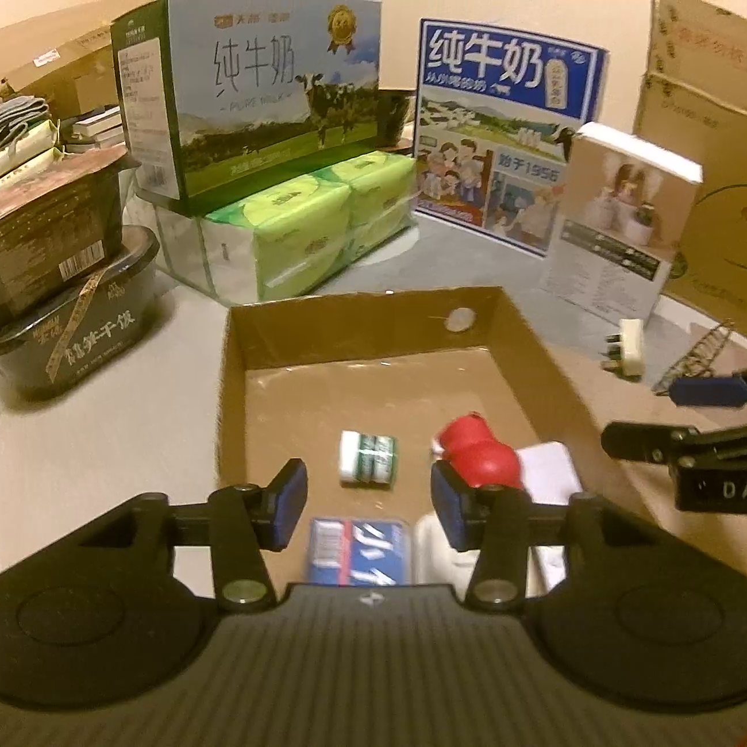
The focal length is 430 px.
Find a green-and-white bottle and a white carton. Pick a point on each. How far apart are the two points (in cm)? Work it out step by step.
Green-and-white bottle: pixel (368, 466), depth ≈ 24.7 cm
White carton: pixel (546, 472), depth ≈ 24.9 cm
Offset in the image plane ≈ 11.3 cm
Depth offset = 24.9 - 24.7 = 0.2 cm
Total distance = √(offset in the image plane² + depth offset²) = √(11.3² + 0.2²) = 11.3 cm
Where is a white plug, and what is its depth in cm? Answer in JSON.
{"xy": [627, 348], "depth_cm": 33.0}
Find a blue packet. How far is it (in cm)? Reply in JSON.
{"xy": [359, 552], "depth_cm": 19.7}
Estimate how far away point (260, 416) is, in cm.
29.8
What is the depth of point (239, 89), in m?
0.302
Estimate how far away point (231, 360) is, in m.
0.273
